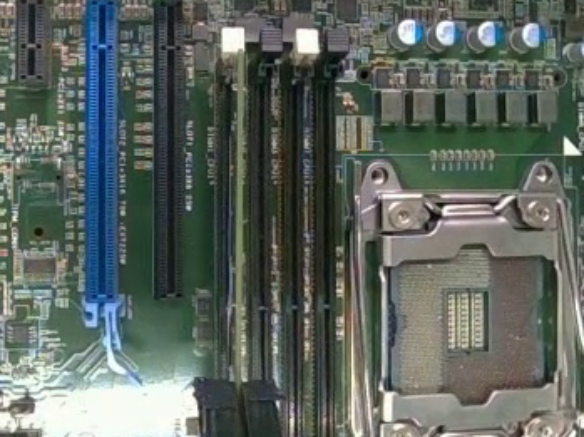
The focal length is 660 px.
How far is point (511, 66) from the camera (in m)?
0.220
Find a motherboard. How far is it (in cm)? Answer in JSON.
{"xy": [94, 144], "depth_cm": 20.4}
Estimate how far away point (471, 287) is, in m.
0.214
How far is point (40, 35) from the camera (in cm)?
20.3
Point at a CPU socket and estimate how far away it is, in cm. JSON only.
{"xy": [469, 350], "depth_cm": 21.4}
